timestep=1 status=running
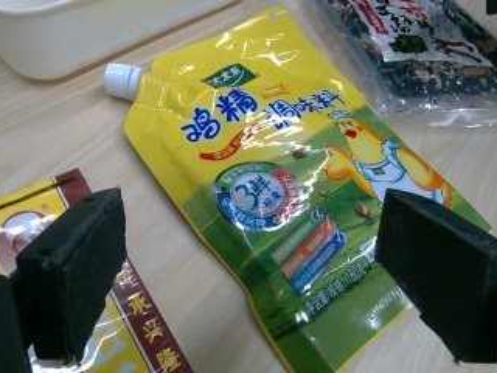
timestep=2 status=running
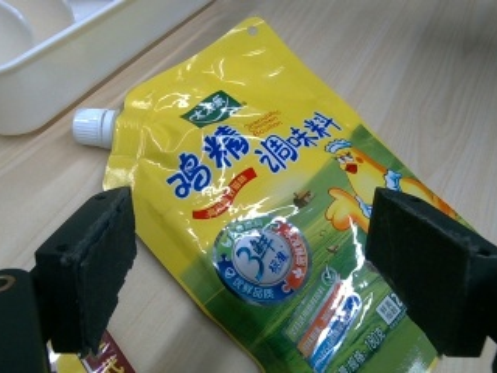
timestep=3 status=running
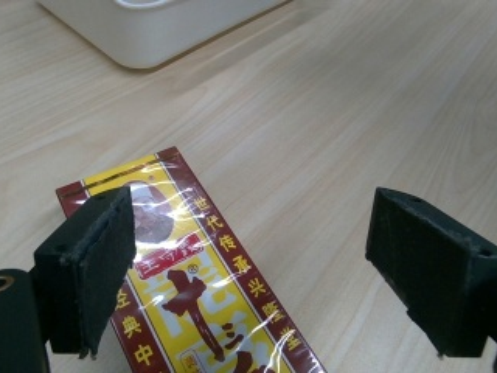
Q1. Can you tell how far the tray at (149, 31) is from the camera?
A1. 20.1 centimetres

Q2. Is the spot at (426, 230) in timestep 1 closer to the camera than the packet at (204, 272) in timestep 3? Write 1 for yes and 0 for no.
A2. 1

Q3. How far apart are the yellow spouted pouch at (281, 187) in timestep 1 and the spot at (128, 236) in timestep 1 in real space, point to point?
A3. 7.8 centimetres

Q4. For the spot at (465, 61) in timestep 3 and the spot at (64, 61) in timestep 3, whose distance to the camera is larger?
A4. The spot at (465, 61) in timestep 3

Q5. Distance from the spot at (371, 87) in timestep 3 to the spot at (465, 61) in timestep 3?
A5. 11.6 centimetres

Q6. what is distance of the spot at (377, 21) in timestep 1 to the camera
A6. 29.3 centimetres

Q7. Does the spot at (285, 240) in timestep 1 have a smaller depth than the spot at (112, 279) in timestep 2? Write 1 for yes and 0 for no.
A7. 0

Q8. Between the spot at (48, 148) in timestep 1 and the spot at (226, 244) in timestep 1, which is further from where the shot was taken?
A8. The spot at (48, 148) in timestep 1

